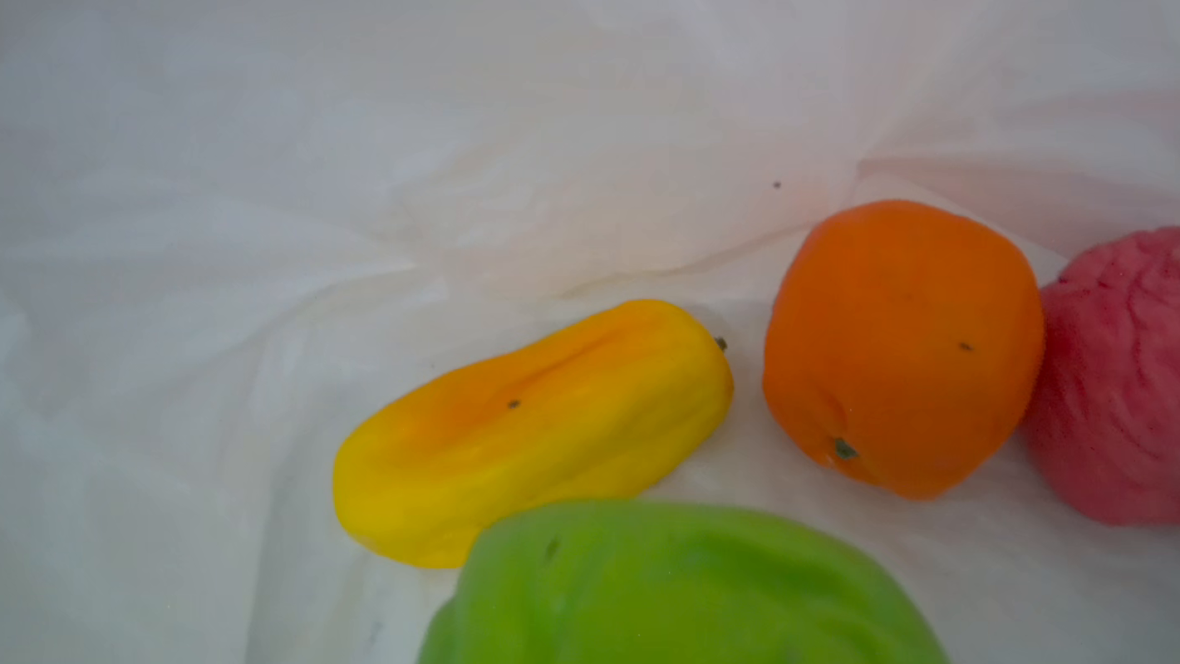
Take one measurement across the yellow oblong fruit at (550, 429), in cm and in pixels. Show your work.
Real size ≈ 12.6 cm
Edges: (337, 516), (724, 359)
Size in the image = √((724 − 337)² + (516 − 359)²) = 418 px
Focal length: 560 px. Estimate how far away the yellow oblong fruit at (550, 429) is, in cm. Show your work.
Distance = focal length × real size / size in the image = 560 × 12.6 / 418 = 16.9 cm
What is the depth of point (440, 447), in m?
0.167
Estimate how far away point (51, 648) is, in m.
0.191
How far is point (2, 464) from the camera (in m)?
0.244
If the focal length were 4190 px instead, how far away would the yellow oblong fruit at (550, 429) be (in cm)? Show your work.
Distance = focal length × real size / size in the image = 4190 × 12.6 / 418 = 126.3 cm
